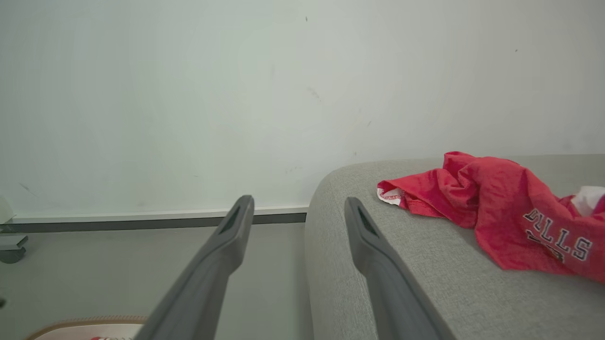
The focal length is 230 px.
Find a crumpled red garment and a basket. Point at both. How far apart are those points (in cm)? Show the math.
Crumpled red garment: pixel (496, 213), depth ≈ 21.6 cm
Basket: pixel (85, 326), depth ≈ 37.5 cm
Offset across the image ≈ 60.1 cm
Depth offset = 37.5 - 21.6 = 15.9 cm
Total distance = sqrt(offset across the image^2 + depth offset^2) = sqrt(60.1^2 + 15.9^2) = 62.2 cm
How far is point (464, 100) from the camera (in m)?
0.623
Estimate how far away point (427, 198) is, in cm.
29.1
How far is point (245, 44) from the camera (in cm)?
53.0
